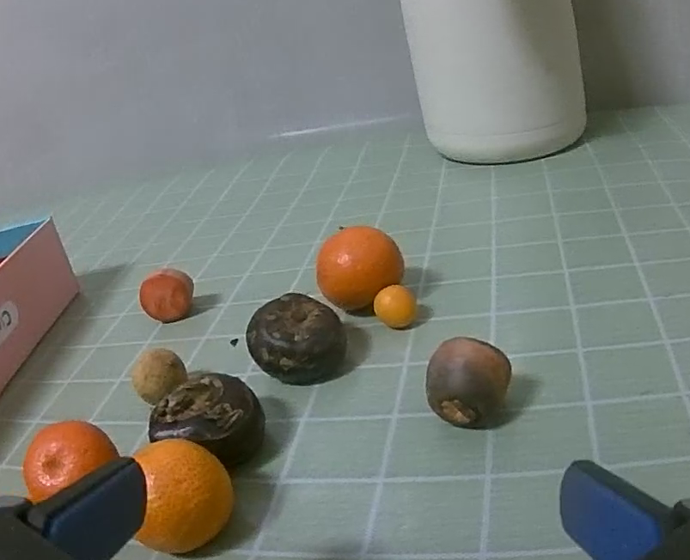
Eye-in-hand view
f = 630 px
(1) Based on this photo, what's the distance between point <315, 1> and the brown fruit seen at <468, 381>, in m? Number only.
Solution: 0.461
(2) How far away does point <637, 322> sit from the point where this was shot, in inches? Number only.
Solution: 10.2
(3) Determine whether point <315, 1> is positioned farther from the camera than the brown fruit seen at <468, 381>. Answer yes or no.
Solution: Yes
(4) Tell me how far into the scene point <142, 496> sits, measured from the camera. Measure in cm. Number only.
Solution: 12.4
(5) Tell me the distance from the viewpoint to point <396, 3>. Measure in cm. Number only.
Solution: 54.5
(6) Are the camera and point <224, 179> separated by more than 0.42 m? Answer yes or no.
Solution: Yes
